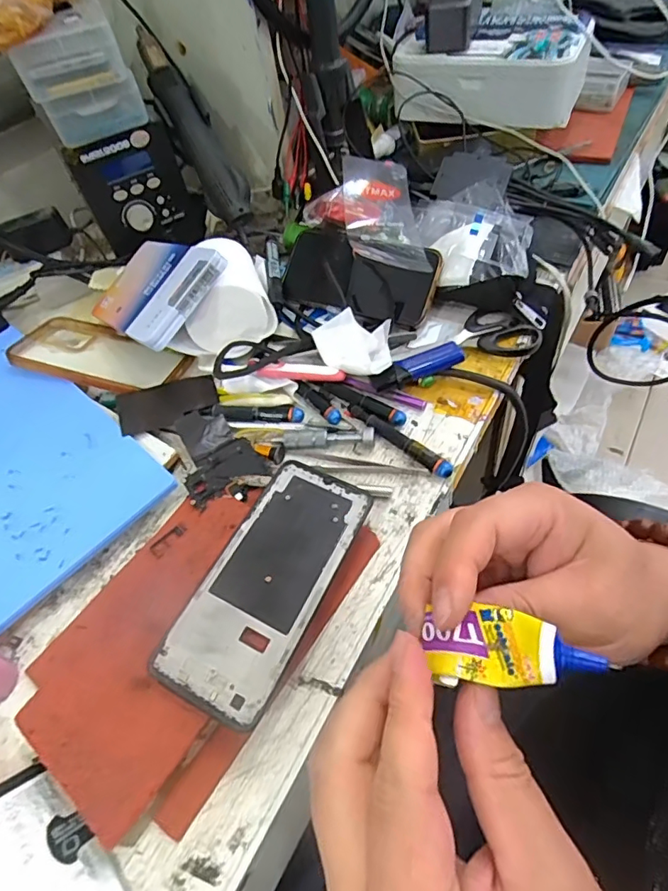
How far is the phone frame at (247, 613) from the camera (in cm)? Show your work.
Edges: (317, 473), (196, 707)
Physical size ≈ 16.8 cm
Size in pixels = √((317 - 196)² + (707 - 473)²) = 263 px
Focal length ≈ 520 px
Distance = focal length × physical size / size in pixels = 520 × 16.8 / 263 = 33.2 cm
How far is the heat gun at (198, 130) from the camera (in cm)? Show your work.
Edges: (145, 29), (243, 225)
Physical size ≈ 24.2 cm
Size in pixels = √((243 - 145)² + (225 - 29)²) = 219 px
Distance = focal length × physical size / size in pixels = 520 × 24.2 / 219 = 57.5 cm
